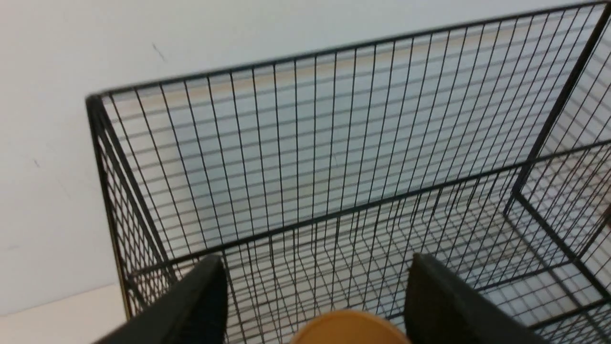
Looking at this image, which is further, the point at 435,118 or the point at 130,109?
the point at 435,118

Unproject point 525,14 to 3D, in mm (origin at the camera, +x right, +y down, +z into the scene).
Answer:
(166, -124, 329)

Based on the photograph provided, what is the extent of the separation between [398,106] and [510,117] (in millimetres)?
128

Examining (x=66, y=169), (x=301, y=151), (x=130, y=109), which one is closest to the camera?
(x=130, y=109)

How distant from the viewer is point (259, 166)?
0.36 metres

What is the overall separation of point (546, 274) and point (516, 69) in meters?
0.21

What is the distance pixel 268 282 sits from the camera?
0.42 m

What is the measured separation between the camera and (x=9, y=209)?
0.32 m

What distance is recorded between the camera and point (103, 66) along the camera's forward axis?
0.866 ft

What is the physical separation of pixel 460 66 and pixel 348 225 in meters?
0.20

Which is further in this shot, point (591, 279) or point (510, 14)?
point (591, 279)

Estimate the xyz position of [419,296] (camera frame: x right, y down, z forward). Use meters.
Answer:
(0.027, 0.029, 0.103)

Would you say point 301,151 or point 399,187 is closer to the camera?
point 301,151

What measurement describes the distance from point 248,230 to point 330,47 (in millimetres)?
199

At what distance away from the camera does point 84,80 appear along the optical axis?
0.885 ft

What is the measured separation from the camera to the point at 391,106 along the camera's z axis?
37.5cm

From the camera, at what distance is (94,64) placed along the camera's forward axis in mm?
262

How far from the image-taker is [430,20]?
0.32m

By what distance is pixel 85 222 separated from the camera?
358 mm

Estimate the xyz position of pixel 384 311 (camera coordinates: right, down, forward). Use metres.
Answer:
(0.072, 0.125, 0.403)

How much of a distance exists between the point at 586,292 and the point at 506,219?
0.340 feet

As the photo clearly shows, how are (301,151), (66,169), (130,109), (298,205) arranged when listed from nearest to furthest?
(130,109) → (66,169) → (301,151) → (298,205)

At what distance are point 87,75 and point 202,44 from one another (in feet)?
0.24
